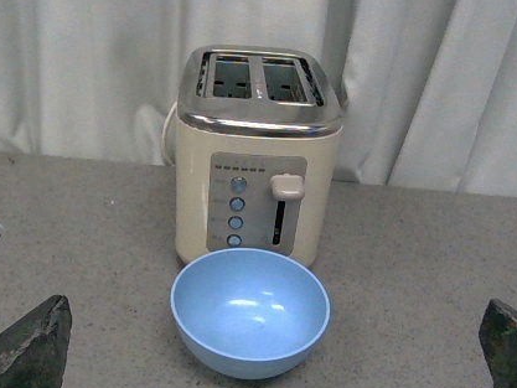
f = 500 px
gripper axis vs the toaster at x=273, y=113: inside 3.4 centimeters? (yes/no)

no

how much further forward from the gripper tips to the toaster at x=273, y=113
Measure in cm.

around 33.8 centimeters

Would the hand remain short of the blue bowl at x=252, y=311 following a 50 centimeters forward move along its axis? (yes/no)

no

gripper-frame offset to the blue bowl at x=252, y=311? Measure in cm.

right: 1.6 centimeters, down: 24.6 centimeters, forward: 29.2 centimeters

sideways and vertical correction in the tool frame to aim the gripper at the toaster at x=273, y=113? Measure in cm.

right: 3.2 centimeters, down: 6.5 centimeters

